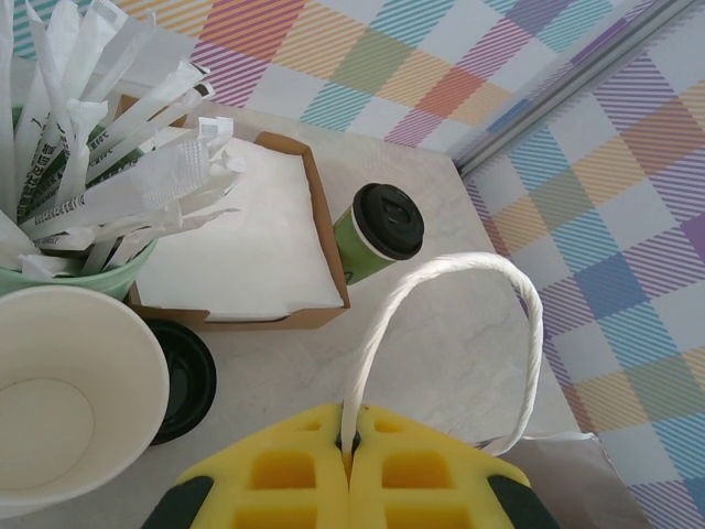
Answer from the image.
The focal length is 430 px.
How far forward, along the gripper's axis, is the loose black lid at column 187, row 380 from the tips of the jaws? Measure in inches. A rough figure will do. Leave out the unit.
8
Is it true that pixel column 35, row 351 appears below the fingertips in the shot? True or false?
False.
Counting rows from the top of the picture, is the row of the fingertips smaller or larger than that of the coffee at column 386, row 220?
Larger.
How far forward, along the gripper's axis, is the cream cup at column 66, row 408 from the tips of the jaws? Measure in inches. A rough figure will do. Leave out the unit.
5
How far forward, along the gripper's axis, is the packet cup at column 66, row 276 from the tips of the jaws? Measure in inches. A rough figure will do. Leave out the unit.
4
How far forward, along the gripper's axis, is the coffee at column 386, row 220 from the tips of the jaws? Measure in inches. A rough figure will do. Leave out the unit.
13
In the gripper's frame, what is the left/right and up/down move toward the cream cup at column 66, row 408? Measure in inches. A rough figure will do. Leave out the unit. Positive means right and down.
[-7, 5]
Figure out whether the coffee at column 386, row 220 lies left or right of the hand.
right
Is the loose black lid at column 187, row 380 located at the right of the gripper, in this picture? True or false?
False.
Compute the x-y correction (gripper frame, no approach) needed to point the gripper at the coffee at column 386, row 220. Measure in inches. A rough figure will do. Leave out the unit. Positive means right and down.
[2, 3]
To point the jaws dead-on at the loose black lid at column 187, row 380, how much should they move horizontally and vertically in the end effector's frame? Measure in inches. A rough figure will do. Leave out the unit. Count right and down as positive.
[-5, 6]
